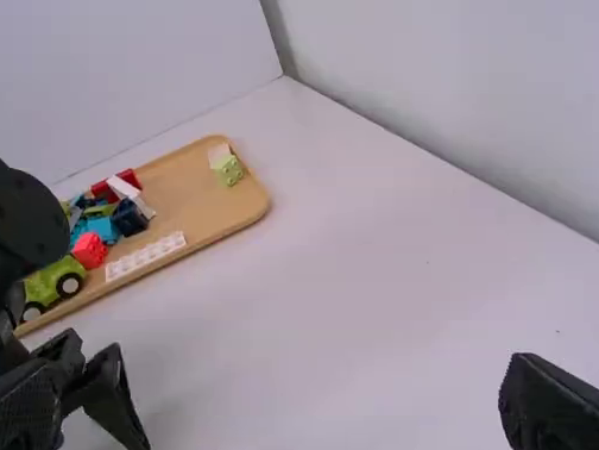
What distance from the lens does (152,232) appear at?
0.574 m

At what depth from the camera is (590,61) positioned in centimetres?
33.8

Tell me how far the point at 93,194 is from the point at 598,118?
0.605 m

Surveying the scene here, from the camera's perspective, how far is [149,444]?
1.060 ft

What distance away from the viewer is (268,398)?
1.155ft

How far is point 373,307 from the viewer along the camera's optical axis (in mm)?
392

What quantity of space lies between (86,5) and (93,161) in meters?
0.257

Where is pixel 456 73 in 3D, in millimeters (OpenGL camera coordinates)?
(161, 156, -479)

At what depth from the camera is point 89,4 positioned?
27.36 inches

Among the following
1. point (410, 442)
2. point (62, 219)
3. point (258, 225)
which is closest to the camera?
point (62, 219)

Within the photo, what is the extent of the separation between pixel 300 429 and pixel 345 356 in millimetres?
64

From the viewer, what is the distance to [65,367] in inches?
10.74

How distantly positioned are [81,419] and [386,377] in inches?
9.99

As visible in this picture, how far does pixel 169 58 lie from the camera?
2.578 ft

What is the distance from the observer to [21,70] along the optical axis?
2.288ft

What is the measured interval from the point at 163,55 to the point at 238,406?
63.0 cm

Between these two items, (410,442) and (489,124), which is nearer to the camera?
(410,442)

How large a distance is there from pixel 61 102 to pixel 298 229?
50.3 centimetres

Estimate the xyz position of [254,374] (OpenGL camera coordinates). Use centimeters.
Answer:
(-3.6, -11.8, -37.1)

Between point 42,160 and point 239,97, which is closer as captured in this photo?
point 42,160

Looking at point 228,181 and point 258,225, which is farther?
point 228,181

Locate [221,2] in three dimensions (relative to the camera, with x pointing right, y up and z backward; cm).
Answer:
(-13.3, 37.9, -77.9)

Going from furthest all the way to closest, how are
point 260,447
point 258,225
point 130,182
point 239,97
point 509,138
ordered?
point 239,97 → point 130,182 → point 258,225 → point 509,138 → point 260,447
